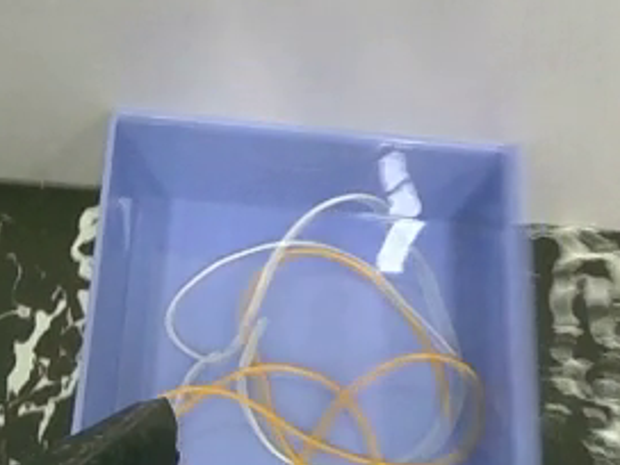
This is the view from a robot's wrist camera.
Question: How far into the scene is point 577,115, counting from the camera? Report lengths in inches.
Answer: Maybe 13.9 in.

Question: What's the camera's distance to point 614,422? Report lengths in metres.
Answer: Somewhere near 0.403 m.

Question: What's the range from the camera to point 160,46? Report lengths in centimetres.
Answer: About 33.5 cm from the camera.

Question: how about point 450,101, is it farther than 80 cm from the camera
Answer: No

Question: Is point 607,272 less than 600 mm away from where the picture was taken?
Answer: Yes

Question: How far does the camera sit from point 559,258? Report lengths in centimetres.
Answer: Point 559,258 sits about 43.8 cm away.

